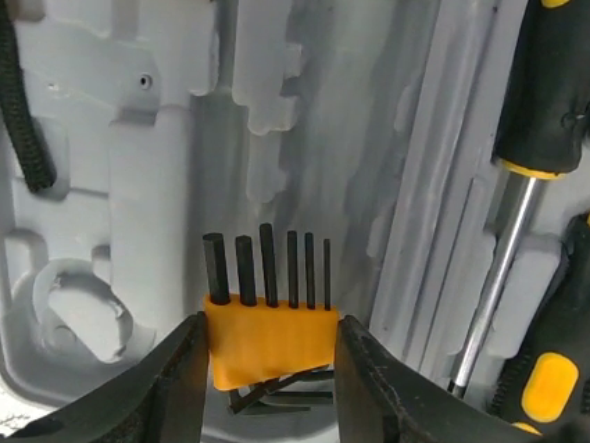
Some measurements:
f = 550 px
Camera distance of the spot at pixel (4, 275)? Answer: ~16.4 centimeters
Distance of the spot at pixel (582, 327) from the lens? Answer: ~13.3 centimeters
What's the distance from my viewpoint to the spot at pixel (297, 115)? Answer: ~13.7 centimeters
How far does the camera sit from the spot at pixel (278, 367)? Answer: ~14.3 centimeters
